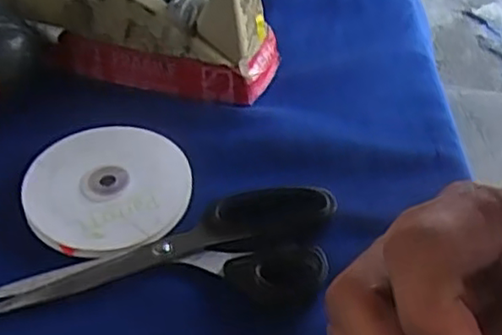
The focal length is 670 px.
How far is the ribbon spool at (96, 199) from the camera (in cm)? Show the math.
Edge pixels: (20, 192), (192, 192)
Physical size ≈ 11.6 cm
Size in the image = 192 - 20 = 172 px
Depth = focal length · physical size / size in the image = 670 · 11.6 / 172 = 45.2 cm
